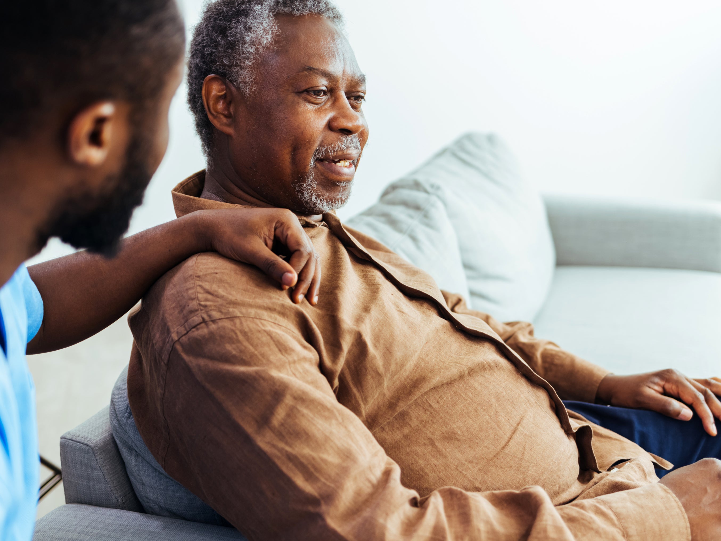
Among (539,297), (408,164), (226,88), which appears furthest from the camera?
(408,164)

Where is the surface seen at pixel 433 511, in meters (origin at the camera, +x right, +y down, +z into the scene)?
(0.08, 0.27, 0.84)

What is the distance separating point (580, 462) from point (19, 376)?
87 cm

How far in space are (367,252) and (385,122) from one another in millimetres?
2409

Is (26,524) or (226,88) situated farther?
(226,88)

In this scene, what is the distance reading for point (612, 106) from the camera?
3864mm

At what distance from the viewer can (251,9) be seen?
4.08ft

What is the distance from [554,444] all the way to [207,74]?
2.69ft

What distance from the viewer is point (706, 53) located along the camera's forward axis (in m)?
3.92

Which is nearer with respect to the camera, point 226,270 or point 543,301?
point 226,270

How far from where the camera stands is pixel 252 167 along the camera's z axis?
124cm

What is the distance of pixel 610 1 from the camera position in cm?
372

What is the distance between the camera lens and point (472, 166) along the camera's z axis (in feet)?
7.61

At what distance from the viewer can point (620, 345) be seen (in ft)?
6.30

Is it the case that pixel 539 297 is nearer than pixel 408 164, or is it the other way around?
pixel 539 297

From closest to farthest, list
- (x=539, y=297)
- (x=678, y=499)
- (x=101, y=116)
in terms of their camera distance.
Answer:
(x=101, y=116), (x=678, y=499), (x=539, y=297)

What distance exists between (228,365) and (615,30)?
3.48m

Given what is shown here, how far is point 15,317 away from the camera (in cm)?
78

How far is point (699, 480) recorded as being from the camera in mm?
1007

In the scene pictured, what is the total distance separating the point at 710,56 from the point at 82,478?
387 centimetres

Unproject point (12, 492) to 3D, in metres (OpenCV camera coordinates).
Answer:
(-0.29, 0.19, 0.64)

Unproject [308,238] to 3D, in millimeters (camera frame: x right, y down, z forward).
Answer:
(-73, -45, 1075)

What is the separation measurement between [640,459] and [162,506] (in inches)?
29.0
